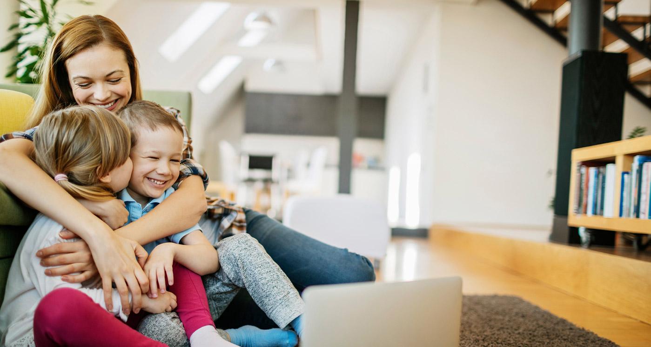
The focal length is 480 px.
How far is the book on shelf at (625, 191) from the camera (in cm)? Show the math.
Endpoints: (627, 171), (624, 217)
Physical size ≈ 17.6 cm
Apparent size = √((627 − 624)² + (217 − 171)²) = 46 px
Depth = focal length × physical size / apparent size = 480 × 17.6 / 46 = 183.7 cm
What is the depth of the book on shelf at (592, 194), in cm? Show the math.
Endpoints: (592, 166), (590, 215)
Physical size ≈ 21.3 cm
Apparent size = √((592 − 590)² + (215 − 166)²) = 49 px
Depth = focal length × physical size / apparent size = 480 × 21.3 / 49 = 208.7 cm
